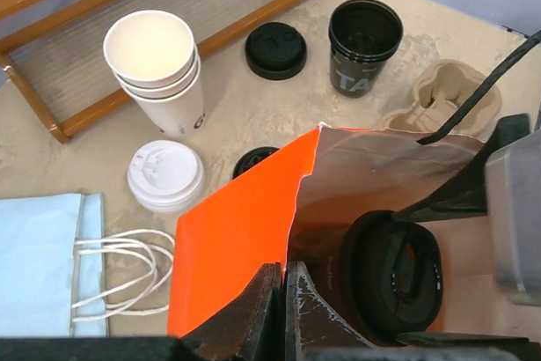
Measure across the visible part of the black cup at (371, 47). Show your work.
True span ≈ 8.2 cm
Edge pixels: (331, 47), (397, 47)
Span in the image = 397 − 331 = 66 px
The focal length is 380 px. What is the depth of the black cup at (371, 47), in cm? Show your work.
Distance from the camera = focal length × true span ÷ span in the image = 380 × 8.2 ÷ 66 = 47.2 cm
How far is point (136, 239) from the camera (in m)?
0.453
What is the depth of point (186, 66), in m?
0.375
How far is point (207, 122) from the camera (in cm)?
51.0
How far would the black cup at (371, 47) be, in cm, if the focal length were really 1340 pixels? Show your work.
Distance from the camera = focal length × true span ÷ span in the image = 1340 × 8.2 ÷ 66 = 166.5 cm
